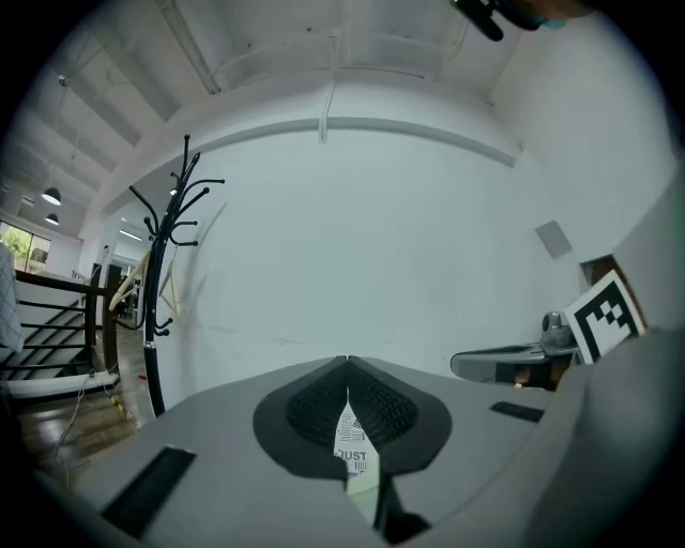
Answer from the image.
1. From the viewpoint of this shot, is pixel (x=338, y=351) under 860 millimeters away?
yes
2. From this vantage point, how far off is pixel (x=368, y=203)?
623 millimeters
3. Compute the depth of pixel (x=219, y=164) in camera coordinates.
730 millimeters
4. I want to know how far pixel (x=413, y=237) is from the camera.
592 millimeters
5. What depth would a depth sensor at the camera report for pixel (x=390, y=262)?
574 millimeters
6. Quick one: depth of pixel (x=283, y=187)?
657 millimeters
